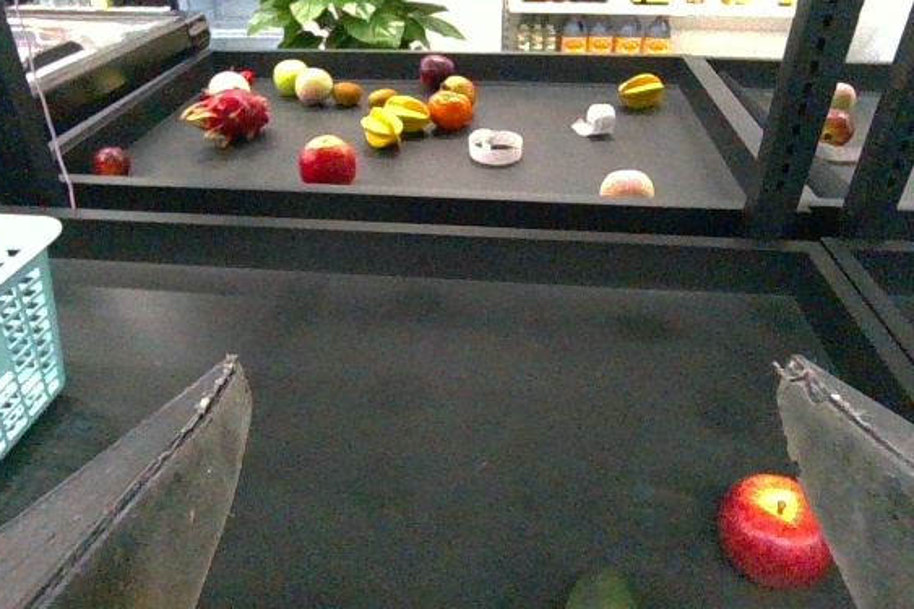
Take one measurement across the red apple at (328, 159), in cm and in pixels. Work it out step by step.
Actual span ~ 9.2 cm
Endpoints: (299, 159), (356, 159)
Apparent span = 356 - 299 = 57 px
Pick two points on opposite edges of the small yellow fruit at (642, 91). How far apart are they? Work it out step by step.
Actual span ~ 9.0 cm
Endpoints: (619, 91), (663, 91)
Apparent span = 663 - 619 = 44 px
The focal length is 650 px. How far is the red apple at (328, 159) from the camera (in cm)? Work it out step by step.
Distance = focal length * actual span / apparent span = 650 * 9.2 / 57 = 104.9 cm
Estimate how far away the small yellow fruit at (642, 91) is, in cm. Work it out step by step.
Distance = focal length * actual span / apparent span = 650 * 9.0 / 44 = 133.0 cm
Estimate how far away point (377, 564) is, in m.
0.515
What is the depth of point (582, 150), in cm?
117.7
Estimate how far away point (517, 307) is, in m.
0.793
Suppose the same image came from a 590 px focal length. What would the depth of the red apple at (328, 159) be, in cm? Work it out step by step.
Distance = focal length * actual span / apparent span = 590 * 9.2 / 57 = 95.2 cm
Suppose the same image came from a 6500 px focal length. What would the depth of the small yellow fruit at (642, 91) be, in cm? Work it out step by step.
Distance = focal length * actual span / apparent span = 6500 * 9.0 / 44 = 1329.5 cm
